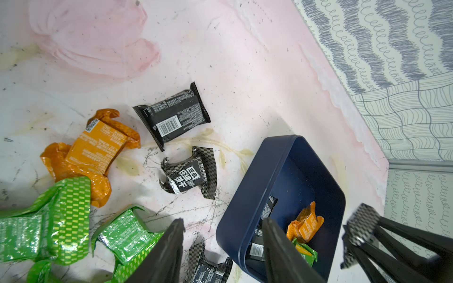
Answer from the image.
Operator: What move in the plane normal to the approach direction makes the tool tip face the black packet near column 170, row 117 head-on?
Robot: 6.1 cm to the left / 2.4 cm up.
Operator: How far is the green packet near column 43, row 231 from the end of the gripper fingers?
Robot: Around 15.1 cm.
Operator: How far in front of the tool tip does the orange wrapper near column 87, row 158 sit along the approach axis, ignoring sideways offset?
Robot: Around 5.6 cm.
